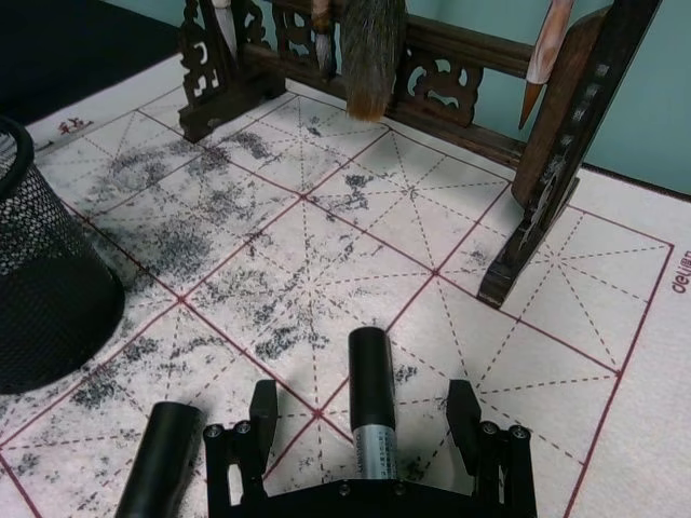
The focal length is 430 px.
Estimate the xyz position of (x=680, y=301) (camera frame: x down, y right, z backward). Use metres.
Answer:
(0.022, 0.176, -0.219)

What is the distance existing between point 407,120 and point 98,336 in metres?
0.200

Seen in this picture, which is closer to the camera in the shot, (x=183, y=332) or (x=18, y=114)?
(x=183, y=332)

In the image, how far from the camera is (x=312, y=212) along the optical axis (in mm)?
272

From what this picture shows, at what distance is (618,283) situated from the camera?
228mm

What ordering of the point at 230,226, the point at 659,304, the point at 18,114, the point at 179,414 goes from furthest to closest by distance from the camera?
1. the point at 18,114
2. the point at 230,226
3. the point at 659,304
4. the point at 179,414

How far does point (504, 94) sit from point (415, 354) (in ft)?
0.718

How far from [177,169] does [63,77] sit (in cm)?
21.2

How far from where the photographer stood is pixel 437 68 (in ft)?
0.712

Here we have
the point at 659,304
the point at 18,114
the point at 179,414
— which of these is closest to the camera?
the point at 179,414

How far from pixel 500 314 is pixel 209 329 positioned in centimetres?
15.0

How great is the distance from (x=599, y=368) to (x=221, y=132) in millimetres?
298

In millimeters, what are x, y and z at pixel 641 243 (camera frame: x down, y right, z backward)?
(-9, 174, -245)

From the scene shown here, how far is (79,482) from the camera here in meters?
0.175

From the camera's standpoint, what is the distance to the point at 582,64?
0.167 m

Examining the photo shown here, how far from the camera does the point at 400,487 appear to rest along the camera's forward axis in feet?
0.353

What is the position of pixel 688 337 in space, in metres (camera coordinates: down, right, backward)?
(0.038, 0.169, -0.205)

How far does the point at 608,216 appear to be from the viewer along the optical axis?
0.261 metres

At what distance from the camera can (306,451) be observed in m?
0.179

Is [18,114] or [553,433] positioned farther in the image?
[18,114]

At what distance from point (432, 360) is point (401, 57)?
0.513 feet

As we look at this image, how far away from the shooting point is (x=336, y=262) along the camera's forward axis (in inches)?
9.64
